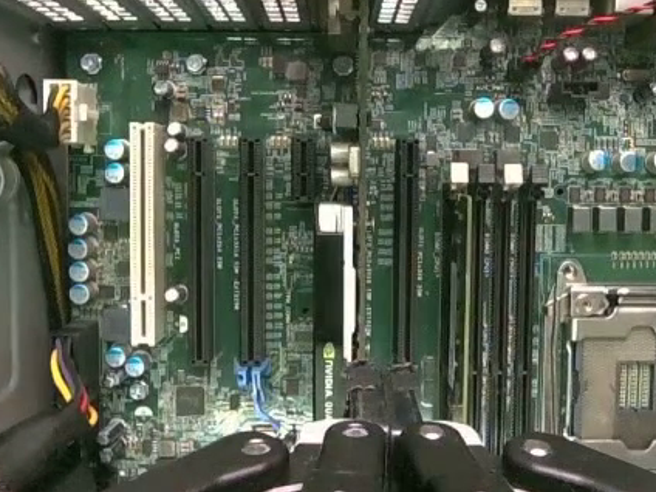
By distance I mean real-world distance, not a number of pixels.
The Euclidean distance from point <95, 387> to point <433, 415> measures 134 millimetres.
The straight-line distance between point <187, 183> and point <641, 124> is 183 millimetres.
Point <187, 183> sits 241 millimetres from the camera.
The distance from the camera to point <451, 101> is 239 millimetres.
